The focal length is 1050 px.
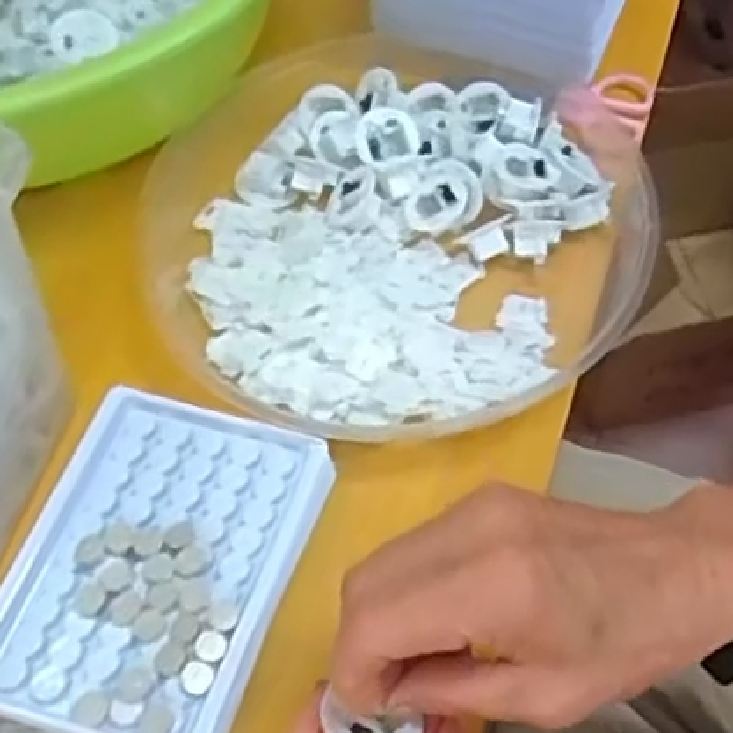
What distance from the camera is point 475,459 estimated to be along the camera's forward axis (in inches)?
18.21

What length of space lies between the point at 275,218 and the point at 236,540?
0.579ft

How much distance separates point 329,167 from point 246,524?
19.1 centimetres

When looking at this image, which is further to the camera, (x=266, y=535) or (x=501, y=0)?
(x=501, y=0)

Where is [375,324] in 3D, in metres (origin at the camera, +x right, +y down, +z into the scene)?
(0.006, -0.019, 0.478)

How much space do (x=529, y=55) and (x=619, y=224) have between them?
0.115m

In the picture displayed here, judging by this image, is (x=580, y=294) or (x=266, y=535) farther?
(x=580, y=294)

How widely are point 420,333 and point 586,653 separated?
208 millimetres

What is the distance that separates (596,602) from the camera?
0.298 meters

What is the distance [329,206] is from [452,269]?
71 mm

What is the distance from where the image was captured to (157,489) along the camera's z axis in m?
0.438

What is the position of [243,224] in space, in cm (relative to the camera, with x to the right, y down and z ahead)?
(-5.8, -7.0, 52.5)

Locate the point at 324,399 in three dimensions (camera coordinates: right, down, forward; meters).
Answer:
(-0.016, 0.014, 0.461)

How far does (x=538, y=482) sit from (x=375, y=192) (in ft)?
0.536

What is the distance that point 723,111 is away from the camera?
939mm

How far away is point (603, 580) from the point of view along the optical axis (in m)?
0.300

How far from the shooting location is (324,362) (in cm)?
46.9

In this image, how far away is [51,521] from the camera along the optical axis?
43.8 centimetres

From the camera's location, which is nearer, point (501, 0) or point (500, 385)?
point (500, 385)

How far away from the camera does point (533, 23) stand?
53.7 cm

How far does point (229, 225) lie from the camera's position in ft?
1.723
